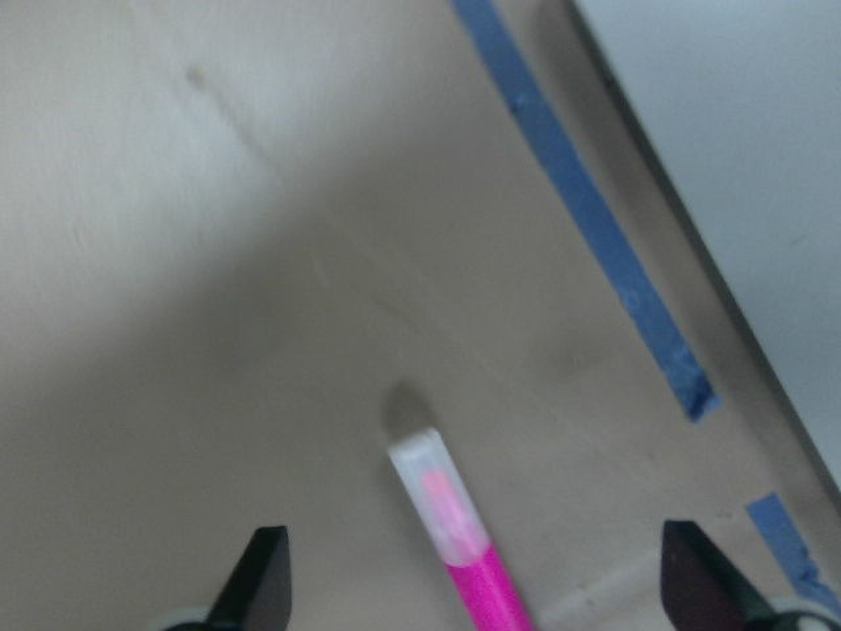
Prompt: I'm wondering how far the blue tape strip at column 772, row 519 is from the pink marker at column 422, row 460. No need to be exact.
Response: 11 cm

